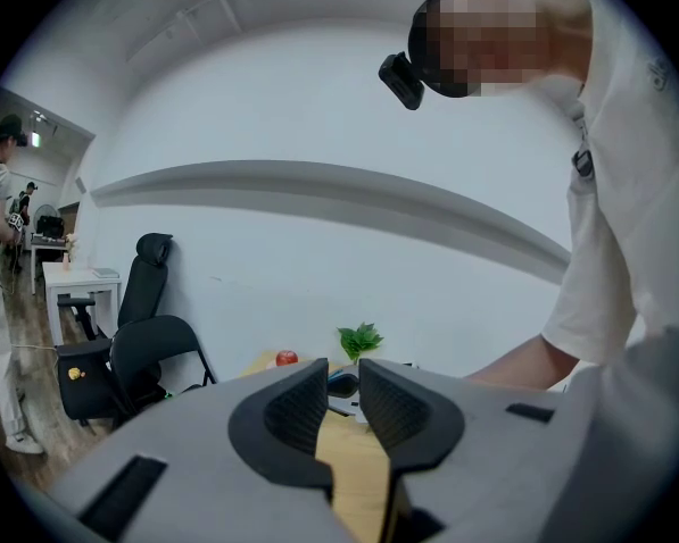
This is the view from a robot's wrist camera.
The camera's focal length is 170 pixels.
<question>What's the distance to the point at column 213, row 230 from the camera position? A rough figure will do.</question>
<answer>It's 723 millimeters away.</answer>
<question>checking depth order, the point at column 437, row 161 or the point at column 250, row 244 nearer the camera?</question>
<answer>Pretty sure it's the point at column 437, row 161.</answer>
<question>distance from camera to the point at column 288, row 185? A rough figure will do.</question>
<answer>703 millimeters from the camera.</answer>
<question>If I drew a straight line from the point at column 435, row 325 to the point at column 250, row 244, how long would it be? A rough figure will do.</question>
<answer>I get 879 millimeters.</answer>
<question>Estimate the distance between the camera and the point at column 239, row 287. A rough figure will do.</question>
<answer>It's roughly 712 millimeters from the lens.</answer>
